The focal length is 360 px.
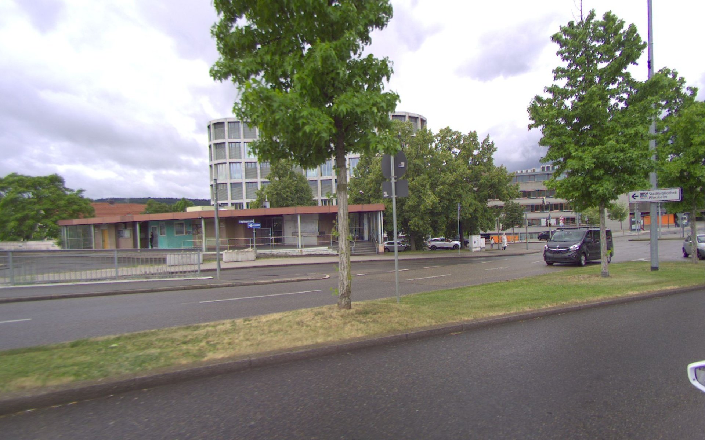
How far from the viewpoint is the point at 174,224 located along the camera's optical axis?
35656 millimetres

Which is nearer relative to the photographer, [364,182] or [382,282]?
[382,282]

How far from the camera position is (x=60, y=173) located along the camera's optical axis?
150 ft

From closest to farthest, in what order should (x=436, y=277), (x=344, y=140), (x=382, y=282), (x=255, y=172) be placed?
(x=344, y=140) < (x=382, y=282) < (x=436, y=277) < (x=255, y=172)

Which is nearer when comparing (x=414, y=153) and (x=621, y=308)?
(x=621, y=308)

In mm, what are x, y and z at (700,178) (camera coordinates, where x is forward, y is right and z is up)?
(13868, 13254, 1652)

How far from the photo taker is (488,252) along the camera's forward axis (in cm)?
2888

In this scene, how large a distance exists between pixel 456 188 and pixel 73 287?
24835 mm

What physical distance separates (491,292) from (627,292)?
283 centimetres

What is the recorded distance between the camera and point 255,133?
18.8ft

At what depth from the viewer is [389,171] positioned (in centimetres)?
709

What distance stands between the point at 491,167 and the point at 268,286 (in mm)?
28455

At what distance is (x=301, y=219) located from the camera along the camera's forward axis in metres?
30.3

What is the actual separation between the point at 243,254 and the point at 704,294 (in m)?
20.3

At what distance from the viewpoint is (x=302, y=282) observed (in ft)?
39.6

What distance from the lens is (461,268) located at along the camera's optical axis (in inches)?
666

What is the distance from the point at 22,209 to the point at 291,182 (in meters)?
28.6

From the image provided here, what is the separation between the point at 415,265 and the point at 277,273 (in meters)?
7.69

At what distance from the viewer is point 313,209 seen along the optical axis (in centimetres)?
2716

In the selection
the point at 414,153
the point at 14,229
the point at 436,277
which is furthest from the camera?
the point at 14,229

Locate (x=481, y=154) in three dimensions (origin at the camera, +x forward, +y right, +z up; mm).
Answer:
(34685, 12146, 6336)

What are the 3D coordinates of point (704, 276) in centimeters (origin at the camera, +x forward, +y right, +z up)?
(1035, 1000, -149)

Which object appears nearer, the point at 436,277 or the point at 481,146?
the point at 436,277
